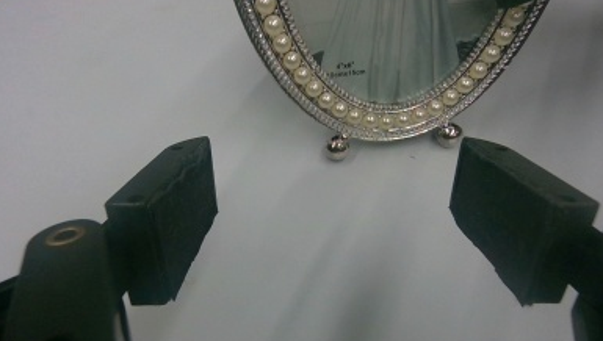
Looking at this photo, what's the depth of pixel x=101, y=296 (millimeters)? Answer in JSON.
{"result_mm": 58}
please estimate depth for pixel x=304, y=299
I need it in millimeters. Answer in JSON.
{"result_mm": 133}
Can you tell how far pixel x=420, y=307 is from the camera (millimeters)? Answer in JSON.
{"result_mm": 127}
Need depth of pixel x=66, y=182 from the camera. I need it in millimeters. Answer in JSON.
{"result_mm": 174}
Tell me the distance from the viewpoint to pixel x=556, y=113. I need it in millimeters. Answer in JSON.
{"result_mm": 175}
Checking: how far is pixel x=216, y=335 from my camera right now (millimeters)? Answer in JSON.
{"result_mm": 128}
